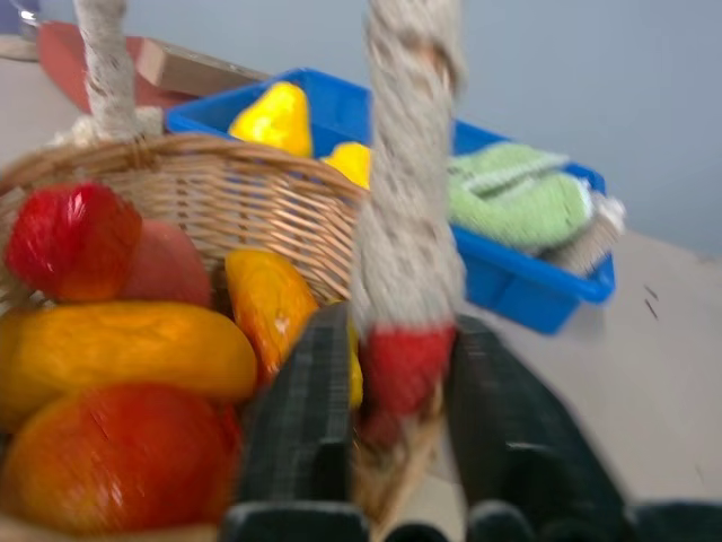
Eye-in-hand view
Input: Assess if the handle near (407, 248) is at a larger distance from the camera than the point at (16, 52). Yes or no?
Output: No
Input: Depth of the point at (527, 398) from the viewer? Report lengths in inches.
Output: Approximately 2.7in
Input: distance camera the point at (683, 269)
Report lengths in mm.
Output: Approximately 504mm
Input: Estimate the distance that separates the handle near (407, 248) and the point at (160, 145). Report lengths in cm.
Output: Approximately 19.1cm
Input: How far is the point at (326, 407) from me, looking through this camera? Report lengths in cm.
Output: Approximately 6.4cm
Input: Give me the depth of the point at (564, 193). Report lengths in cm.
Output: Approximately 33.3cm
